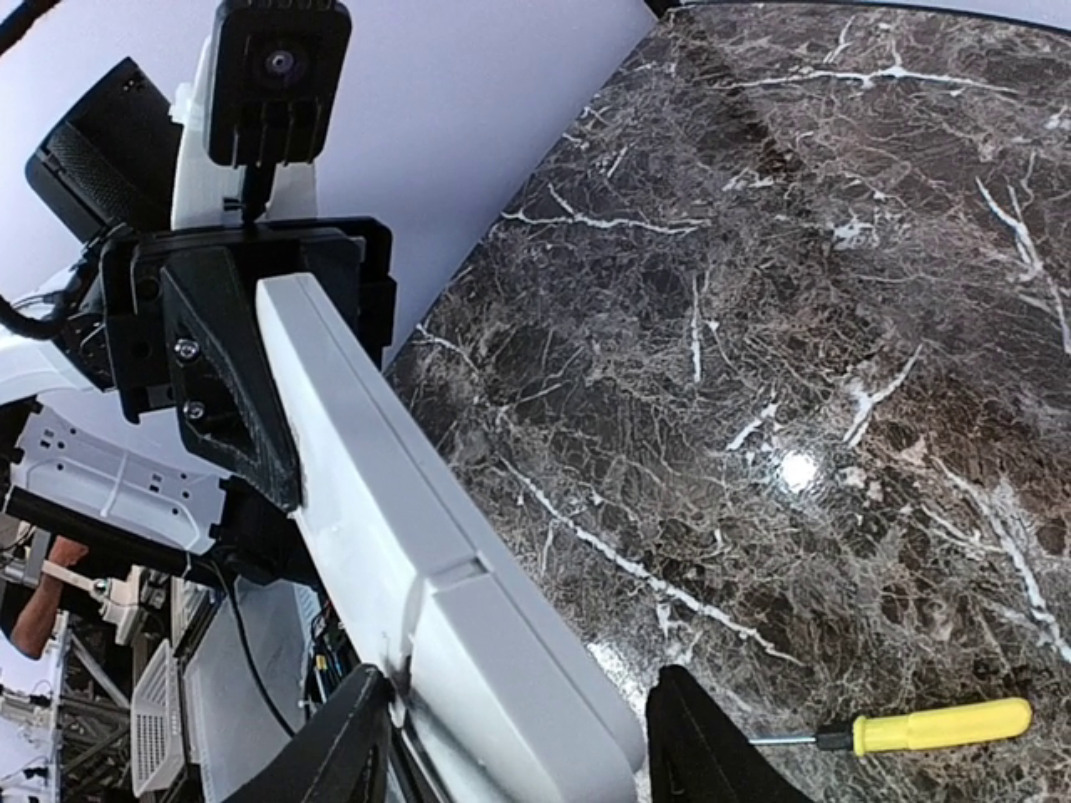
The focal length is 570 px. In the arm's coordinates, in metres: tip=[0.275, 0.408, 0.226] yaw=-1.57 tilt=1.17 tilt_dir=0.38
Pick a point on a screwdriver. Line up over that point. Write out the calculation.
Screwdriver: at (860, 740)
Going straight down, the gripper lands at: (521, 694)
Error right in the image: about 0.022 m
Error up in the image: about -0.027 m
Image right, in the arm's axes = (cos(yaw), sin(yaw)) = (cos(-1.57), sin(-1.57)) = (0.001, -1.000)
Image up, in the arm's axes = (-sin(yaw), cos(yaw)) = (1.000, 0.001)
Move = error right * image right + error up * image up = 0.022 * (0.001, -1.000) + (-0.027) * (1.000, 0.001) = (-0.027, -0.022) m
New position = tip + move = (0.275, 0.408) + (-0.027, -0.022) = (0.248, 0.386) m
Length of the move = sqrt((-0.027)^2 + (-0.022)^2) = 0.035 m
Already lined up (within 0.02 m)? 0.035 >= 0.02, so no
